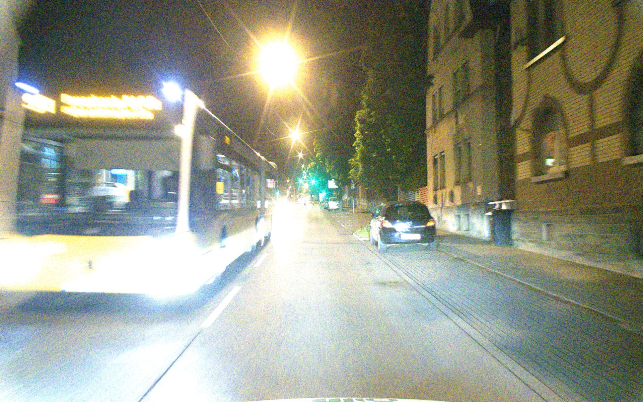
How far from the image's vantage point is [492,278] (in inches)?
421

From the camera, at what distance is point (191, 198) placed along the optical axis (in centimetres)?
745

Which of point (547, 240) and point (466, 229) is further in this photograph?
point (466, 229)

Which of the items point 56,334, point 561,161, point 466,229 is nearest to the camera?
point 56,334

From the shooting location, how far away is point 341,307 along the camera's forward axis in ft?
25.9

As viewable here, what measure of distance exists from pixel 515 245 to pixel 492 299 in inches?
311

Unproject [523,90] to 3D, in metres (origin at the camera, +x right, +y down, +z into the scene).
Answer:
(5.61, -2.91, 15.38)

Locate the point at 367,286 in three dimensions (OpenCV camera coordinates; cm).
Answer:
(75, 156, 999)

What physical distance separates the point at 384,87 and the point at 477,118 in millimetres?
4135

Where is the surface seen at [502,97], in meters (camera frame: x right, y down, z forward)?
(6.22, -3.38, 19.18)

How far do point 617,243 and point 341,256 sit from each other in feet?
22.7

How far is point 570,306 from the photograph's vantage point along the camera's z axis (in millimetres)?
7715

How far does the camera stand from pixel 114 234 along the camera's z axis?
7.45m

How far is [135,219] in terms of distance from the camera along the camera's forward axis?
7.53 meters

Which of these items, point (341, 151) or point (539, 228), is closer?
point (539, 228)

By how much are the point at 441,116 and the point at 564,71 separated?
1261cm

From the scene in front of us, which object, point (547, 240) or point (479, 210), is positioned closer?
point (547, 240)

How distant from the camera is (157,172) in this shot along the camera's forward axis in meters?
7.70

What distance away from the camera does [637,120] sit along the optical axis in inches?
406

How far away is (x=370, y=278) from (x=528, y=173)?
22.2 ft

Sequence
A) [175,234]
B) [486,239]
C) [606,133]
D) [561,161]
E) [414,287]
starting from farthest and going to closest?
[486,239], [561,161], [606,133], [414,287], [175,234]

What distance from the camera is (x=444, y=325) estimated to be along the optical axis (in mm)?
6868

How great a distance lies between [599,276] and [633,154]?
2.32 meters
